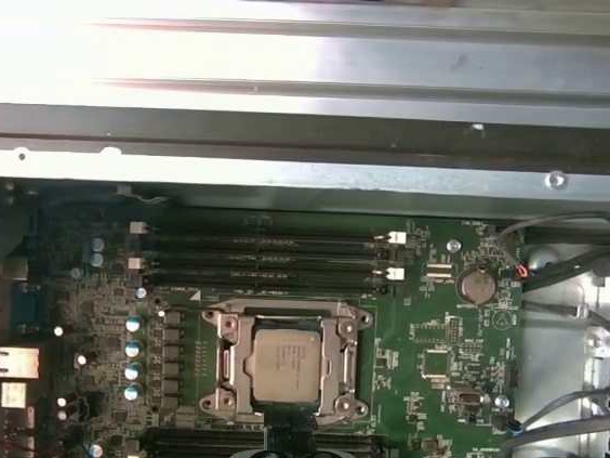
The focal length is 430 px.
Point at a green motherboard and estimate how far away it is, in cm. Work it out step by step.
Position in the image: (132, 280)
Edge pixels: (58, 360), (518, 337)
Size in the image = sqrt((518 - 58)^2 + (360 - 337)^2) = 461 px
True size: about 28.8 cm
Distance = focal length * true size / size in the image = 430 * 28.8 / 461 = 26.9 cm
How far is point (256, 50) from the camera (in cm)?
27.9
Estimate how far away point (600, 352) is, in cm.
27.6
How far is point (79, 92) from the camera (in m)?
0.276
